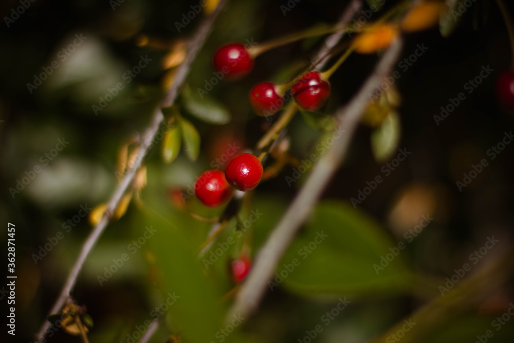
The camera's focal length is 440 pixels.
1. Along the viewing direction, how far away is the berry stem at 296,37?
~3.8 inches
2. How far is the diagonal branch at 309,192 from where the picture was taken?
~4.9 inches
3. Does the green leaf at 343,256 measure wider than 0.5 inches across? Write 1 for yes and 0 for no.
1
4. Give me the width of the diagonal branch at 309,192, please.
~0.2 inches
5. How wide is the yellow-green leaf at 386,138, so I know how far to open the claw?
~0.3 inches
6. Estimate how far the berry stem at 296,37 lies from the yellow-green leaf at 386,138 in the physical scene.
~1.5 inches
